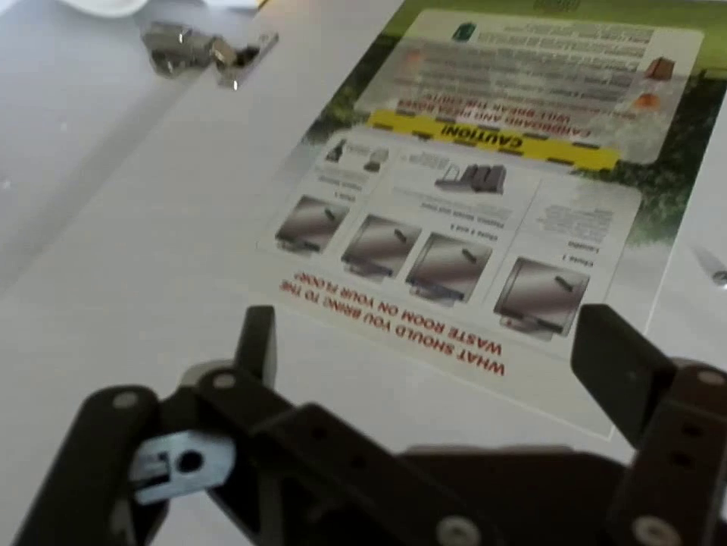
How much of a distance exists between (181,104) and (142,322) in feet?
0.572

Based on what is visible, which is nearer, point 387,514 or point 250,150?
point 387,514

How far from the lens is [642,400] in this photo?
13.3 cm

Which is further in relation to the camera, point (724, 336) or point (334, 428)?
point (724, 336)

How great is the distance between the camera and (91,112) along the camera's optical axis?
0.410 m

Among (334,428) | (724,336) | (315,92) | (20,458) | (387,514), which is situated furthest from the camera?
(315,92)

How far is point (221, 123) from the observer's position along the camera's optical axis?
373 millimetres

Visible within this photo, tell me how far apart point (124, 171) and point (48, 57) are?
18.9 centimetres

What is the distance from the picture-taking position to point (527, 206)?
297 mm

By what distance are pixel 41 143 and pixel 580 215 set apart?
0.375 m

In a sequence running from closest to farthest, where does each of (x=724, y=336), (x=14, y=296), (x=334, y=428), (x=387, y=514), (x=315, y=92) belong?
1. (x=387, y=514)
2. (x=334, y=428)
3. (x=724, y=336)
4. (x=14, y=296)
5. (x=315, y=92)

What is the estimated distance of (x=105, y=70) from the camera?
0.438 m

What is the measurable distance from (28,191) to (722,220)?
41.9 centimetres

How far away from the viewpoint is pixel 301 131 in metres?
0.357

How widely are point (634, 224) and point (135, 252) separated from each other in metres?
0.276

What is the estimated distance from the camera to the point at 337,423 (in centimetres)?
9.5

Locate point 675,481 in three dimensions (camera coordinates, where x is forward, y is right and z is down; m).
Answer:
(0.084, 0.045, 0.030)

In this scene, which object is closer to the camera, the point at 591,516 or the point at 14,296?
the point at 591,516

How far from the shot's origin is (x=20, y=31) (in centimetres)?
49.5

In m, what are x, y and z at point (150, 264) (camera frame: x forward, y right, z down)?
(0.323, -0.127, -0.005)

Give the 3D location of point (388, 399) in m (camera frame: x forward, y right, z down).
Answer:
(0.252, 0.011, 0.057)

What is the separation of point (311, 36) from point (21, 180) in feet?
0.772

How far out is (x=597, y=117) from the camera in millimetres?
324
